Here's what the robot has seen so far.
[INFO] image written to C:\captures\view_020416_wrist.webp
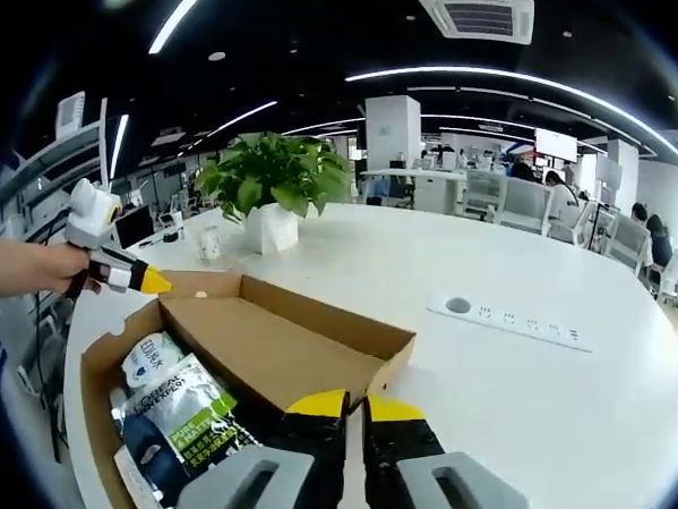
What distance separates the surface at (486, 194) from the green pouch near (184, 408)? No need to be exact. 306cm
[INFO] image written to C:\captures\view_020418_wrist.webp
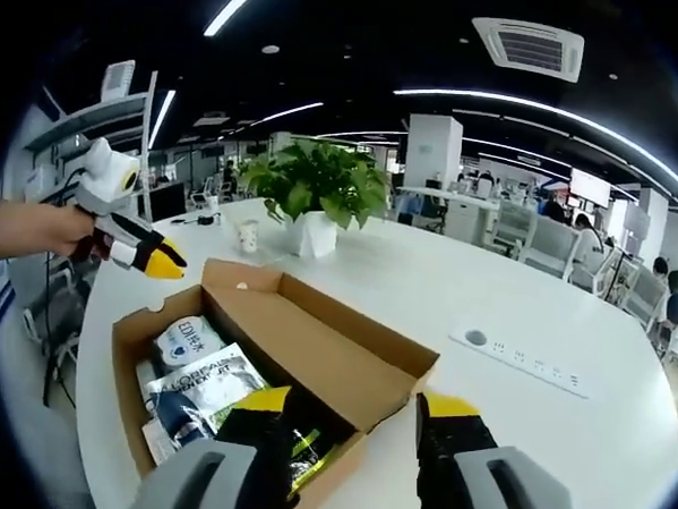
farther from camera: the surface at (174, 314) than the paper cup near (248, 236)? nope
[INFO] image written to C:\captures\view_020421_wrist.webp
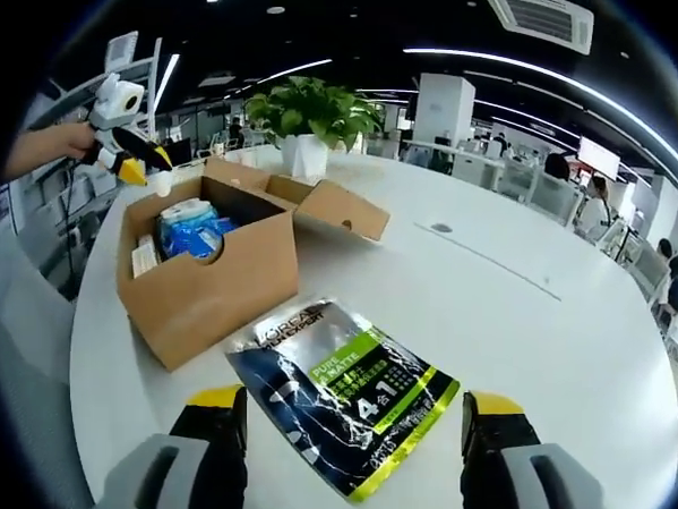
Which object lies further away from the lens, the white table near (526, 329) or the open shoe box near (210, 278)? the white table
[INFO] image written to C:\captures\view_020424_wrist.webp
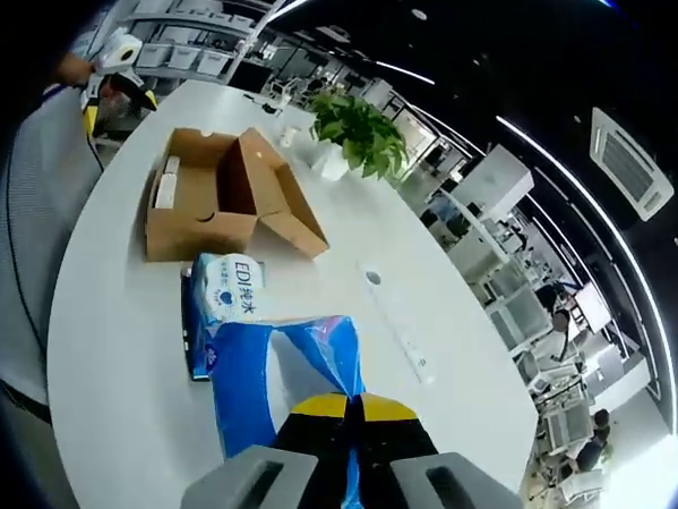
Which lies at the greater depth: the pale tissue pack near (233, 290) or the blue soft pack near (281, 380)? the pale tissue pack
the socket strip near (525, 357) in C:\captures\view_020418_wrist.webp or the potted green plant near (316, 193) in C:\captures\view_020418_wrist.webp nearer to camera the socket strip
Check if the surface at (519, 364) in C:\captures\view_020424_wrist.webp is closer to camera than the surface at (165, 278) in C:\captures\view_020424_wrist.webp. nope
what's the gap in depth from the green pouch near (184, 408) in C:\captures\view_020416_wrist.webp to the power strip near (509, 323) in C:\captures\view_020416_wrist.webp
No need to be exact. 14cm
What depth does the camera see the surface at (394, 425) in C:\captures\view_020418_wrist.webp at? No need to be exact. 20cm
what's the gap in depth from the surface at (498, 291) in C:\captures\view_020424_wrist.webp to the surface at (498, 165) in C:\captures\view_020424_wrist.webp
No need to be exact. 199cm
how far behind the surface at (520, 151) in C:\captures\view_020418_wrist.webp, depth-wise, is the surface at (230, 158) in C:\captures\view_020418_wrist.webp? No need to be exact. 149cm
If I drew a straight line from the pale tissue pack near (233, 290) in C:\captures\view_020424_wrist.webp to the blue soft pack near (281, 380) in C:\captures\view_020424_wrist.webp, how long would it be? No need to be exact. 15cm
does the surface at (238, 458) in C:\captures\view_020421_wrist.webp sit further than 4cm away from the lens yep
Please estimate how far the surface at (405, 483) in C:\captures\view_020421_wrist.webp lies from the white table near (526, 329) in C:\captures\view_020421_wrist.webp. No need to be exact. 21cm
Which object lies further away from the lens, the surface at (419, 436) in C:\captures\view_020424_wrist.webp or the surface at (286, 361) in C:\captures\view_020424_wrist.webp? the surface at (286, 361) in C:\captures\view_020424_wrist.webp
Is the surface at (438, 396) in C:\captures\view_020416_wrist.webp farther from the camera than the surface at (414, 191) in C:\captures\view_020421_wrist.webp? nope
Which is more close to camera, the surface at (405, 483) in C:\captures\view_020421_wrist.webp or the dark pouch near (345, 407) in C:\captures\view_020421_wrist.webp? the surface at (405, 483) in C:\captures\view_020421_wrist.webp
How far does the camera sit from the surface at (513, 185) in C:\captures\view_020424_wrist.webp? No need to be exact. 423cm
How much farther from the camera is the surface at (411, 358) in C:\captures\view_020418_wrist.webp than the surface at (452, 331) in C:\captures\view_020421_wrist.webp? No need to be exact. 6cm
